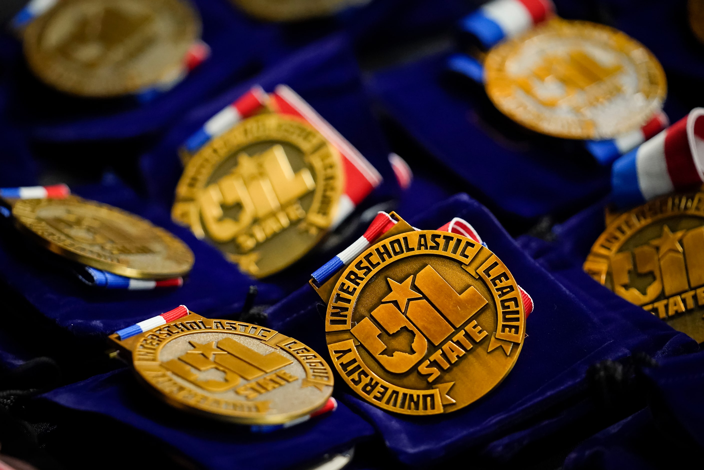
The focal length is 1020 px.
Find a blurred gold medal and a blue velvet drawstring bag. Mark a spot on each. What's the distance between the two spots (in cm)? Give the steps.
Blurred gold medal: pixel (230, 370), depth ≈ 30.8 cm
Blue velvet drawstring bag: pixel (524, 383), depth ≈ 31.8 cm
Difference across the image ≈ 9.1 cm
Depth difference = 31.8 − 30.8 = 1.0 cm
Total distance = √(difference across the image² + depth difference²) = √(9.1² + 1.0²) = 9.2 cm
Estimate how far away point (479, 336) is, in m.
0.318
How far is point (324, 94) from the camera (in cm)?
44.5
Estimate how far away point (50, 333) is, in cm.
35.0
